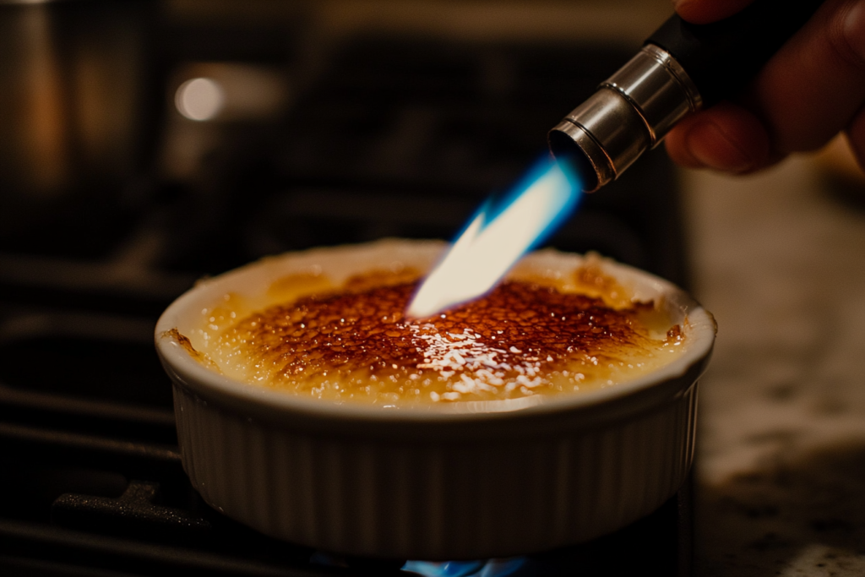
In the real world, the longest dimension of the ramekin rim is about 0.100 m.
Measured across, the torch nozzle near column 624, row 117 comes to 0.017 m.
The caramelized sugar crust near column 443, row 344 lies at a distance from the torch nozzle near column 624, row 117 of about 0.061 m.
